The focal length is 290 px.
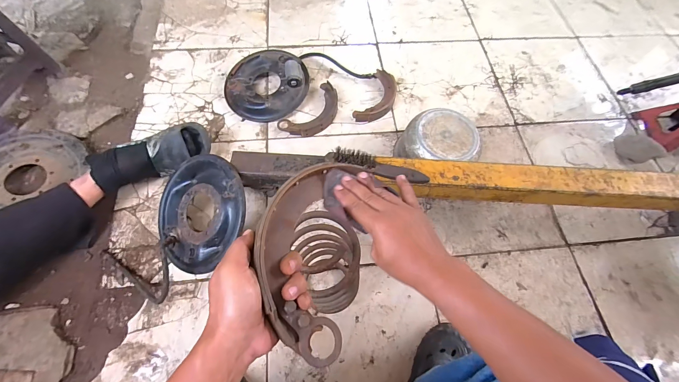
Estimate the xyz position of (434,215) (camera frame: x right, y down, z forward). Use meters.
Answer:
(0.260, 0.067, 0.803)

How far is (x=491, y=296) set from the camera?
0.283 m

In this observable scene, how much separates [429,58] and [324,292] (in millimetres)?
940

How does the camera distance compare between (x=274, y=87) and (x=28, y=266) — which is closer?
(x=28, y=266)

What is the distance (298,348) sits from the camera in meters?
0.275

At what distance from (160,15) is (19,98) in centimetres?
52.2

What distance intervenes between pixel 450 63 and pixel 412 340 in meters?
0.917

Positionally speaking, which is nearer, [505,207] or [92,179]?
[92,179]

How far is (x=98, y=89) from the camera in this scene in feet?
3.024

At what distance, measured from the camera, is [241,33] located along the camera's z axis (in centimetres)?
106.9

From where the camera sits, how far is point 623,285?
0.751m

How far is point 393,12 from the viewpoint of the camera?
115.4cm

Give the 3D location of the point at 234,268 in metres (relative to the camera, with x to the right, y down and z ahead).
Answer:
(-0.094, 0.070, 0.262)

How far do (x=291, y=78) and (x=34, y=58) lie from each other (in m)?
0.790

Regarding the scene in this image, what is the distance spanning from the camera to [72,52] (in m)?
1.006

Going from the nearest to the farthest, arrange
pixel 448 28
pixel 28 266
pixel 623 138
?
pixel 28 266 → pixel 623 138 → pixel 448 28

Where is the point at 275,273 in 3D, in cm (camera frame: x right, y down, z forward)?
(-6.4, 8.4, 29.7)

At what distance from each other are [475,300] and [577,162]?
35.48 inches

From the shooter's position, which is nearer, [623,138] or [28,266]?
[28,266]

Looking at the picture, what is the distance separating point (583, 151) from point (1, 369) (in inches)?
61.87

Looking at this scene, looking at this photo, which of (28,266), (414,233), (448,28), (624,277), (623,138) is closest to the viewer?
(414,233)

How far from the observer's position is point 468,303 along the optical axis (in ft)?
0.925

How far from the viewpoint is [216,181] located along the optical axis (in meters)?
0.694
